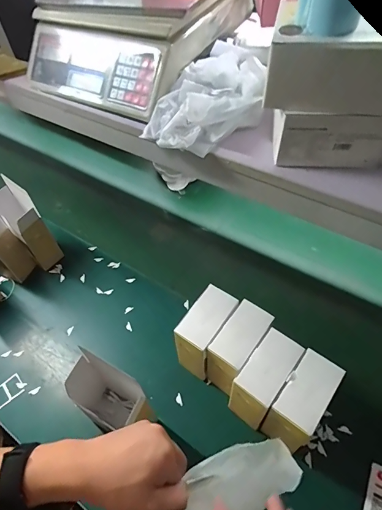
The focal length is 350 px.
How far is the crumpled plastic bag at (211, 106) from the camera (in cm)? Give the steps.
Edge pixels: (247, 49), (164, 148)
True size: about 17.8 cm
Size in the image = sqrt((247 - 164)^2 + (148 - 49)^2) = 129 px
Distance = focal length * true size / size in the image = 350 * 17.8 / 129 = 48.3 cm
